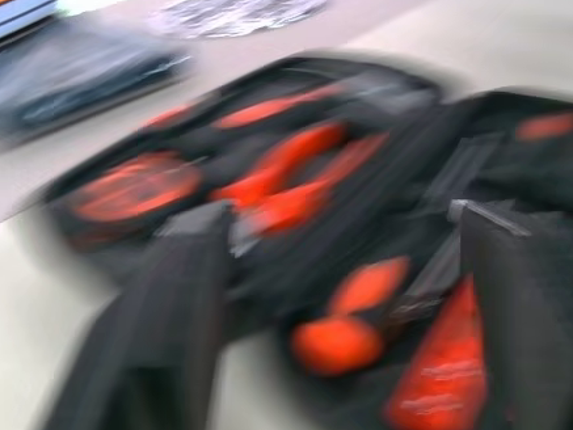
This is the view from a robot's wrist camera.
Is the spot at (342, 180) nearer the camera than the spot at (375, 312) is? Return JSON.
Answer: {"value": false}
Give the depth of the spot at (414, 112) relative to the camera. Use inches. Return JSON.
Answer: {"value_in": 11.8}
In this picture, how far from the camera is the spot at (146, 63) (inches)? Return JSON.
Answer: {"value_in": 16.2}
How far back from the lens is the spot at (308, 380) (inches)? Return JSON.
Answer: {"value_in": 6.8}
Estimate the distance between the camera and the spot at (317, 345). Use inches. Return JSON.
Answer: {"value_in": 7.0}
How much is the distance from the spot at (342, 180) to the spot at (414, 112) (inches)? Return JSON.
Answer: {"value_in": 3.3}
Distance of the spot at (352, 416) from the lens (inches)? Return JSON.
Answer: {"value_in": 6.3}
